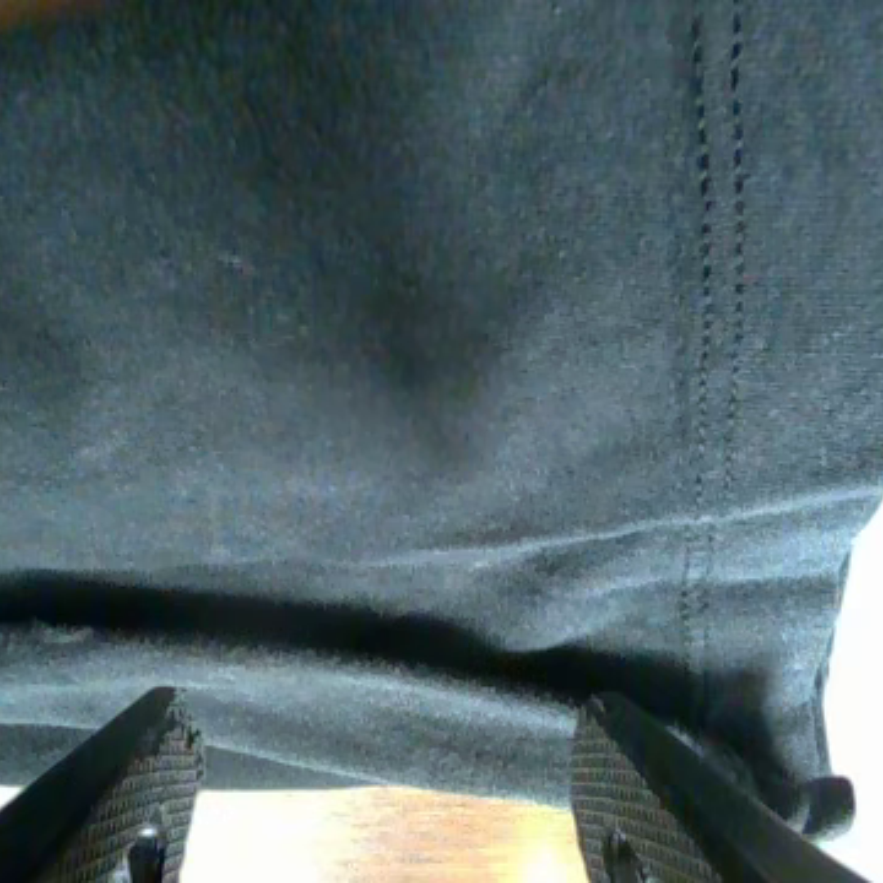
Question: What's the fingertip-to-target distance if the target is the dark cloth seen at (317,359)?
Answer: 4.7 centimeters

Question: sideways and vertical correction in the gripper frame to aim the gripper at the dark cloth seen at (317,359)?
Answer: 0.9 centimeters to the left; 3.7 centimeters up

